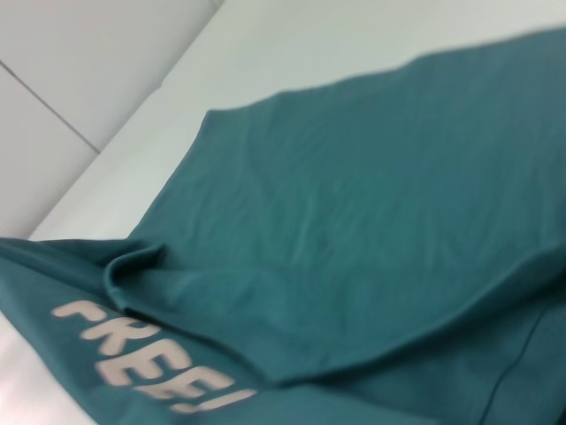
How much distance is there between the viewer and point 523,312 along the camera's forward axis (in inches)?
11.37

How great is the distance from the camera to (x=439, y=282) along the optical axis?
0.33 m

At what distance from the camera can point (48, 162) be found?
919 mm

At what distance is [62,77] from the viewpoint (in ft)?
3.02

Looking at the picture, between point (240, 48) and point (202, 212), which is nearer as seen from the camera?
point (202, 212)

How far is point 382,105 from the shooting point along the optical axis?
0.48 meters

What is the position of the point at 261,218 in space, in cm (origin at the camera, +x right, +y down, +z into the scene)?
(-2.4, 0.3, 48.5)

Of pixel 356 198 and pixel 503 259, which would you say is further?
pixel 356 198

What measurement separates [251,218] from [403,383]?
0.24m

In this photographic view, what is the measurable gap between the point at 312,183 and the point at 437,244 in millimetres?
154

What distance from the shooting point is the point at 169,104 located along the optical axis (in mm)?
890

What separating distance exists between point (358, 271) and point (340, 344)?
56mm

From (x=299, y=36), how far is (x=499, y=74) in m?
0.36

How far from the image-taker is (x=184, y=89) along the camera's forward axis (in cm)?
89.4

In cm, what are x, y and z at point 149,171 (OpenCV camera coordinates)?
(-19.3, -6.1, 75.1)

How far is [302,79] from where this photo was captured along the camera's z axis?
0.63 m

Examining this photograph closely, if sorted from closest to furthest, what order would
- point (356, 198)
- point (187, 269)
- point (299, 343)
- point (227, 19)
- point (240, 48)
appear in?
1. point (299, 343)
2. point (356, 198)
3. point (187, 269)
4. point (240, 48)
5. point (227, 19)

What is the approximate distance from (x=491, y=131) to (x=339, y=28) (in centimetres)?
33.4

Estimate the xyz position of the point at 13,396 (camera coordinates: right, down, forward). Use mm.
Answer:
(-288, 190, 568)

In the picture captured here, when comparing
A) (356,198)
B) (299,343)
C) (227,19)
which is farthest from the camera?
(227,19)

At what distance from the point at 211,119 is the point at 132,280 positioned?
0.28 m

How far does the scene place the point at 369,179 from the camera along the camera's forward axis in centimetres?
43.0
